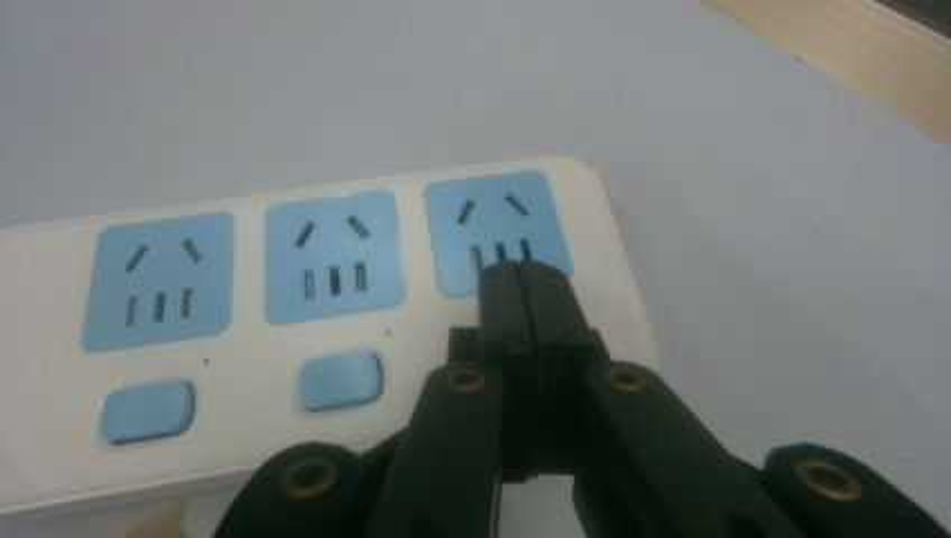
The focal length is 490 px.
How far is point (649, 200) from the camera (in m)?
0.171
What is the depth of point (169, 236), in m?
0.125
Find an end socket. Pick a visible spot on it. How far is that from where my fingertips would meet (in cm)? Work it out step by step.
Where the fingertips would meet: at (513, 297), depth: about 11.2 cm
End socket: at (499, 229), depth: about 13.0 cm
Ahead = object depth - fingertip depth = 13.0 - 11.2 = 1.8 cm
Right of the fingertips: about -0.2 cm
Down from the fingertips: about -1.7 cm
Distance = sqrt(ahead^2 + right^2 + down^2) = sqrt(1.8^2 + (-0.2)^2 + (-1.7)^2) = 2.5 cm
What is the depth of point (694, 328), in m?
0.152
